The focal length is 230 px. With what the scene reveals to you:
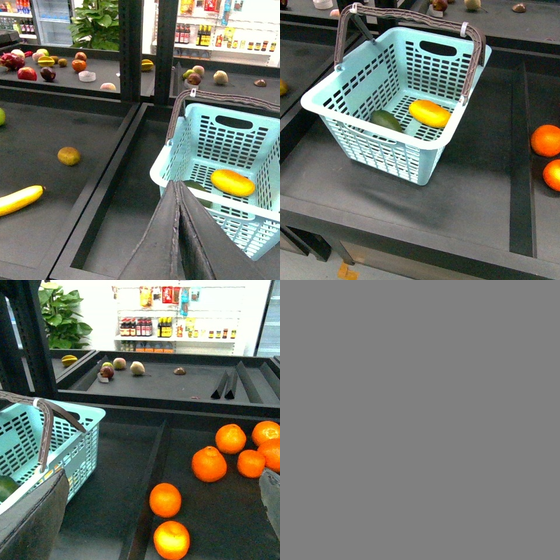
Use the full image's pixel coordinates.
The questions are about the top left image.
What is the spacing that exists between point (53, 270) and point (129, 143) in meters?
0.42

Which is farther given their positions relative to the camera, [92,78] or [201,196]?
[92,78]

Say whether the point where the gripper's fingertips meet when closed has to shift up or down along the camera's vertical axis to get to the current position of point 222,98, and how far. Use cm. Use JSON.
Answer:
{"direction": "up", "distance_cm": 10.8}

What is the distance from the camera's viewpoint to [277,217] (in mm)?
354

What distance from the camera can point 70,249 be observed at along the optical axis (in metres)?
0.44

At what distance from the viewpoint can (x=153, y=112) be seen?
3.219 ft

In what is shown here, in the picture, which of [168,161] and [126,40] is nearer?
[168,161]

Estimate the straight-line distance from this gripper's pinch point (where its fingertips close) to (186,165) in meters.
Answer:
0.62

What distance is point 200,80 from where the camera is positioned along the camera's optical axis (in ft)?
4.43

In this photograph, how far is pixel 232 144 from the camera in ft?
2.27

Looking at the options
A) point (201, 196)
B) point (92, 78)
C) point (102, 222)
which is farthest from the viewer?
point (92, 78)

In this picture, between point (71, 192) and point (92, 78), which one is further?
point (92, 78)

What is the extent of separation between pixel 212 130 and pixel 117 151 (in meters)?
0.29

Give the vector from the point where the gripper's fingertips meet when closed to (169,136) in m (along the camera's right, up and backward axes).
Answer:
(0.052, 0.031, -0.404)

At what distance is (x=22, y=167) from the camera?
0.72m

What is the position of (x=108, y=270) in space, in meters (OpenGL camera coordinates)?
(-0.062, -0.260, -0.460)

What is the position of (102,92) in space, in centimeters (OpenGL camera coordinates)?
(-17.1, 21.9, -107.4)

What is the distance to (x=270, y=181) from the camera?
1.825ft

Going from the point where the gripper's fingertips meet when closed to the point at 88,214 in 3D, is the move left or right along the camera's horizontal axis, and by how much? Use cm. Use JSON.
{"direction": "left", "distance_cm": 12.4}

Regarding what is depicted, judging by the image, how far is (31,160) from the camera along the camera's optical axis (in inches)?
29.67

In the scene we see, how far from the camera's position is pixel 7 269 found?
0.41 m

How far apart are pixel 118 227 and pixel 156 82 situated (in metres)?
0.60

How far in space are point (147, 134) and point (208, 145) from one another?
25.6 centimetres

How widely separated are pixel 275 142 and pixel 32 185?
0.68 m

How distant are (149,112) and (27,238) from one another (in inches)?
25.29

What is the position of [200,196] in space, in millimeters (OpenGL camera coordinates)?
(102, -96, -388)

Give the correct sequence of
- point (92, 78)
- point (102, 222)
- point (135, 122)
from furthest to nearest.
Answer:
point (92, 78) → point (135, 122) → point (102, 222)
